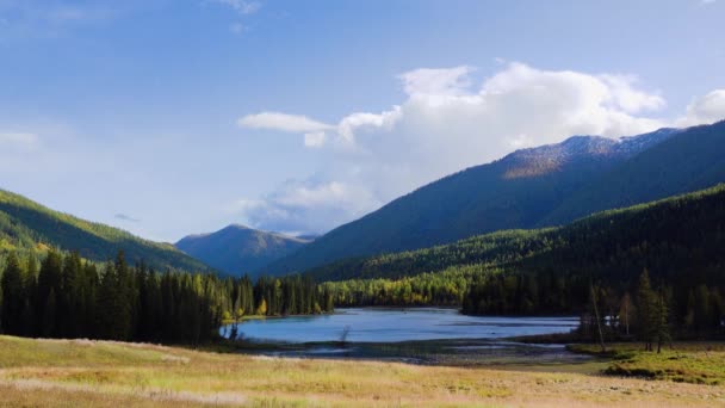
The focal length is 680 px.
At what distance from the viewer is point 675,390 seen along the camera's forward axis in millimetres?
50188

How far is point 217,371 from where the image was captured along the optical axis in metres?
52.4

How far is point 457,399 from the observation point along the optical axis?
38.2m

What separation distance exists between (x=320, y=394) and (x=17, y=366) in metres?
28.9

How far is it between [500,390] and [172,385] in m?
22.2

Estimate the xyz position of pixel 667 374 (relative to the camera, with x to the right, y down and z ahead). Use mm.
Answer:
(29312, 16348, 65000)

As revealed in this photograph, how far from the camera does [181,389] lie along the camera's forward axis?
121ft

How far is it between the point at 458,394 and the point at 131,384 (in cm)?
2010

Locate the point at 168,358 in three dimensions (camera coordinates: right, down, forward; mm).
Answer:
(-18768, 14957, 65438)

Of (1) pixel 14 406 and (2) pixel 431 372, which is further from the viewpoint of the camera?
(2) pixel 431 372

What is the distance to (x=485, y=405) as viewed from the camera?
31844 millimetres

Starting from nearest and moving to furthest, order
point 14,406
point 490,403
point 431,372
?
point 14,406
point 490,403
point 431,372

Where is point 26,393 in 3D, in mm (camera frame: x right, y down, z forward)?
(-13151, 7405, 26469)

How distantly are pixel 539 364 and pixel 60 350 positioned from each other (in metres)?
51.7

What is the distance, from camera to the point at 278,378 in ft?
163

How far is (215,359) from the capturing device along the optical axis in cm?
6775

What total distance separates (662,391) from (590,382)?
7.47 meters

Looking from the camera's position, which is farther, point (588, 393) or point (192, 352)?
point (192, 352)

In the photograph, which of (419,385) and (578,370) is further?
(578,370)

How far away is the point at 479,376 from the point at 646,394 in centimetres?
1515

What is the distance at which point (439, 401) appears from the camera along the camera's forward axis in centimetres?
3494

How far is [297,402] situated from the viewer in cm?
2794

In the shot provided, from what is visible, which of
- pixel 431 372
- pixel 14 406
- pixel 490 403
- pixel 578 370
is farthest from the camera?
pixel 578 370
